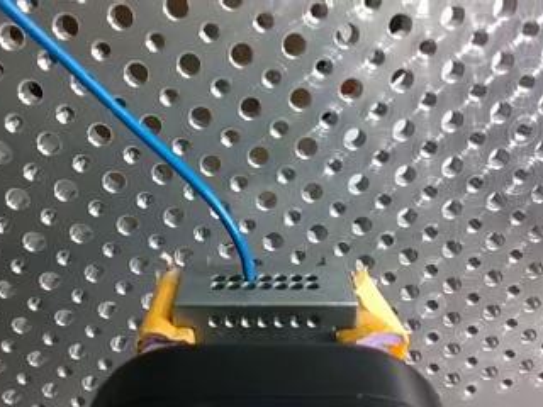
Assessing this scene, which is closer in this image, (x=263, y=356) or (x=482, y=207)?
(x=263, y=356)

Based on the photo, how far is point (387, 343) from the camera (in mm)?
121

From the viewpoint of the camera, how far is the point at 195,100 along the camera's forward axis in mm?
200

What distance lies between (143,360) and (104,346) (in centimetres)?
17.3

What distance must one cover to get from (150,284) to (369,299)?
0.13 metres

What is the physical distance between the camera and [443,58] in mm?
203

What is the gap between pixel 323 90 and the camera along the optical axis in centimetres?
20.3

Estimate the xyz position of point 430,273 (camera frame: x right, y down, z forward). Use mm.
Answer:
(76, 34, 245)

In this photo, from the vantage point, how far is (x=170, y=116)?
201mm

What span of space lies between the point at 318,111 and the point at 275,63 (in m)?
0.03

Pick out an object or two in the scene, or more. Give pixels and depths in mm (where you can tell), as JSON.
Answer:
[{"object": "grey connector", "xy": [267, 297], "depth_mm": 122}, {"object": "perforated table", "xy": [445, 168], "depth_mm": 227}, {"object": "blue cable", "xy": [148, 138]}]

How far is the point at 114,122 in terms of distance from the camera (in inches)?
7.88

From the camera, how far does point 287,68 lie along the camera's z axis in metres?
0.20

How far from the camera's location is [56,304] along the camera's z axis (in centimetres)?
23.0

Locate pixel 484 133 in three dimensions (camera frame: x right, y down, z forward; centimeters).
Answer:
(8.9, -2.9, 21.8)

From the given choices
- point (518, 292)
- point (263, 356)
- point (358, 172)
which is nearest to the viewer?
point (263, 356)

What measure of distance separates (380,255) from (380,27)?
0.10m

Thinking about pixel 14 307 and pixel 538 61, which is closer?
pixel 538 61
